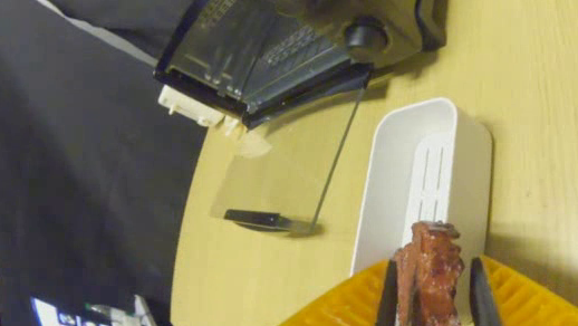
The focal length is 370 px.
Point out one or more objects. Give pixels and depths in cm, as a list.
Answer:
- oven (315,6): 23.8 cm
- white tray (422,178): 23.8 cm

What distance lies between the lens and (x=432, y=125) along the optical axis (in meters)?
0.231

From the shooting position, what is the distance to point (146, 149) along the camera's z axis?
1.097 meters

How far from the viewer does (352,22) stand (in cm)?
24.8

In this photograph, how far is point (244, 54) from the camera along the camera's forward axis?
51.7 cm

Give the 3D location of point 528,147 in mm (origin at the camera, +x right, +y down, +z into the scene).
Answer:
(148, -8, 186)

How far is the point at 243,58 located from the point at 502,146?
41.3 centimetres

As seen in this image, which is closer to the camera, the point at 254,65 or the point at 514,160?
the point at 514,160

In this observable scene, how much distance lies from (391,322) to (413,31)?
246 millimetres

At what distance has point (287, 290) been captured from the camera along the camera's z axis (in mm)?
373

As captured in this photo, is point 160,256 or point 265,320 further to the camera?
point 160,256

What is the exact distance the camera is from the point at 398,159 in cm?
24.5

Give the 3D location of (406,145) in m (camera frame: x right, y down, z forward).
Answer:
(0.085, -0.014, 0.247)

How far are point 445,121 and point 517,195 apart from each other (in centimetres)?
7.5

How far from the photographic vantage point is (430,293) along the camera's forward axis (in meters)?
0.105

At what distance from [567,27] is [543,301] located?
0.227 metres

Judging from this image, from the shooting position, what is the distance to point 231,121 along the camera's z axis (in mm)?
807

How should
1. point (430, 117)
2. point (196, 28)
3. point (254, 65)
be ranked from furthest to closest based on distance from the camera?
point (254, 65), point (196, 28), point (430, 117)
